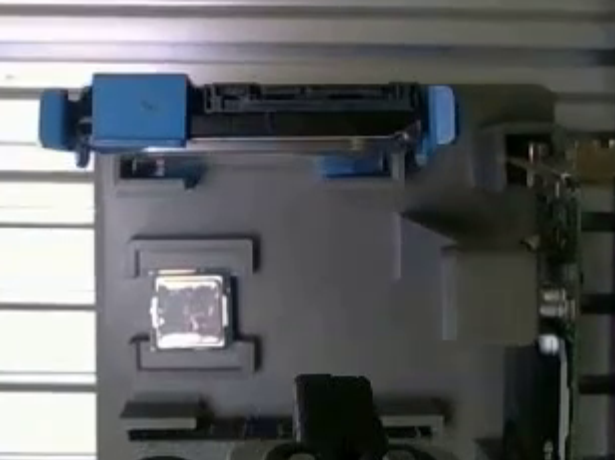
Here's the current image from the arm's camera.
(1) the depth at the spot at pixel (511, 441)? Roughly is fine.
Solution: approximately 14 inches
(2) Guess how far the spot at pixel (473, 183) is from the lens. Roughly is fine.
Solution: approximately 15 inches
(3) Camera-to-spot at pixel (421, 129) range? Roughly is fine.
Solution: approximately 9 inches
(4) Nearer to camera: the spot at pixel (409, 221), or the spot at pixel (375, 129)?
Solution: the spot at pixel (375, 129)
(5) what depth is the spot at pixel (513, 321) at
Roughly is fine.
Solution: approximately 9 inches
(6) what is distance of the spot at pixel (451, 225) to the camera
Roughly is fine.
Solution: approximately 15 inches
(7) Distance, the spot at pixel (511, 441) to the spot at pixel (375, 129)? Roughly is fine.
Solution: approximately 7 inches
